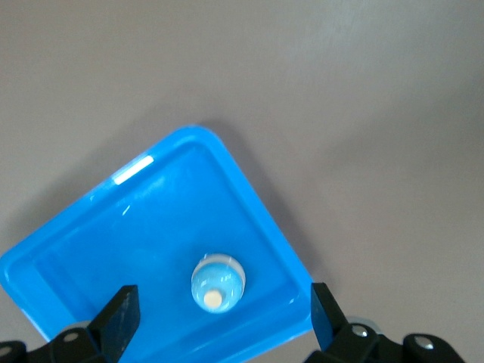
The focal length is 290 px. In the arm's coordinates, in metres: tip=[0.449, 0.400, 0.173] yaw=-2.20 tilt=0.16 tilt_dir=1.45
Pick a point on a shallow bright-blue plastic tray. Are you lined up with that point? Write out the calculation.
Shallow bright-blue plastic tray: pixel (182, 203)
Going straight down, the gripper lands at: (251, 213)
Error right in the image ≈ -0.082 m
Error up in the image ≈ 0.001 m
Image right, in the arm's axes = (cos(yaw), sin(yaw)) = (cos(-2.20), sin(-2.20)) = (-0.589, -0.808)
Image up, in the arm's axes = (-sin(yaw), cos(yaw)) = (0.808, -0.589)
Move = error right · image right + error up · image up = -0.082 · (-0.589, -0.808) + 0.001 · (0.808, -0.589) = (0.049, 0.066) m
Target = tip + move = (0.449, 0.400) + (0.049, 0.066) = (0.498, 0.466) m
Length of the move = √(0.049² + 0.066²) = 0.082 m
Lined up (within 0.02 m)? 0.082 ≥ 0.02, so no
